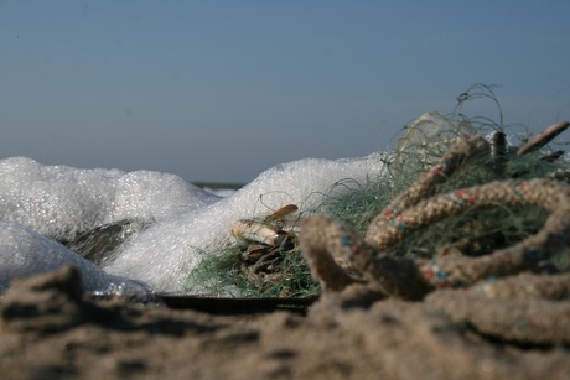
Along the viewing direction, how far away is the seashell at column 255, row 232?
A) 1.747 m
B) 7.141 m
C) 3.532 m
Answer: A) 1.747 m
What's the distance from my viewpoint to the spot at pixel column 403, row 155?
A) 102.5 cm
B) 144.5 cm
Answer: B) 144.5 cm
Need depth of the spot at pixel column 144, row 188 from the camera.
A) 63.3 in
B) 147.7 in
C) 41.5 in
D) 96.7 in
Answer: D) 96.7 in
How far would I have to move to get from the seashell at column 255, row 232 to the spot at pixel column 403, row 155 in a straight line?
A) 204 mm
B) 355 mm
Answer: B) 355 mm
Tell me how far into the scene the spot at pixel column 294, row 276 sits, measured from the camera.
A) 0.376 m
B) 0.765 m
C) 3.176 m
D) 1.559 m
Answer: D) 1.559 m
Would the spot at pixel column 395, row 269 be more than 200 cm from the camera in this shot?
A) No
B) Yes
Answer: A) No
